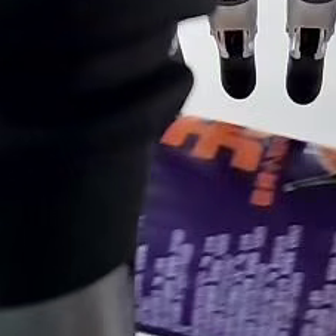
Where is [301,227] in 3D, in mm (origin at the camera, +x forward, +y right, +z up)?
(111, 34, -15)

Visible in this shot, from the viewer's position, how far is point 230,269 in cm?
11.5

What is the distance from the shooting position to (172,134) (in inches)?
4.86

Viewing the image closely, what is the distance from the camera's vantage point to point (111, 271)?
67 mm

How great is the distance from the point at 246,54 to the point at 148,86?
0.129 metres

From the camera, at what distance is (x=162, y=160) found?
0.121 m

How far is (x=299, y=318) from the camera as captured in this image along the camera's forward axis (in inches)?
4.40

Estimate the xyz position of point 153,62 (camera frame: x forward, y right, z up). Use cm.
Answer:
(5.7, -0.2, 1.3)

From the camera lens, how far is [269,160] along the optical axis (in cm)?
11.8

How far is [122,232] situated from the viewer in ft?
0.214

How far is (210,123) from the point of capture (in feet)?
0.407

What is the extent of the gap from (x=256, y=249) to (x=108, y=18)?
0.078 metres

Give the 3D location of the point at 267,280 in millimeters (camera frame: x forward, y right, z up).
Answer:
(112, 25, -29)

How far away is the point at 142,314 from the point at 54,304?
0.201 ft

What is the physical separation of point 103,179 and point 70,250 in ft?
0.035

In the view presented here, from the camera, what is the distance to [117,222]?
0.209 feet
